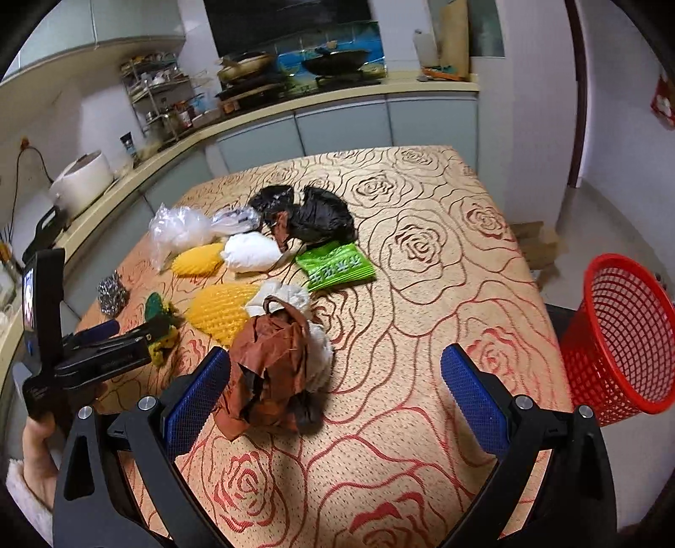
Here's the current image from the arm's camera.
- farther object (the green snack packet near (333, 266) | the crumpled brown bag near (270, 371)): the green snack packet
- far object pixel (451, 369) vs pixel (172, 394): pixel (451, 369)
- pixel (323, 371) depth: 0.165 m
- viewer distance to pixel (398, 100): 0.799 m
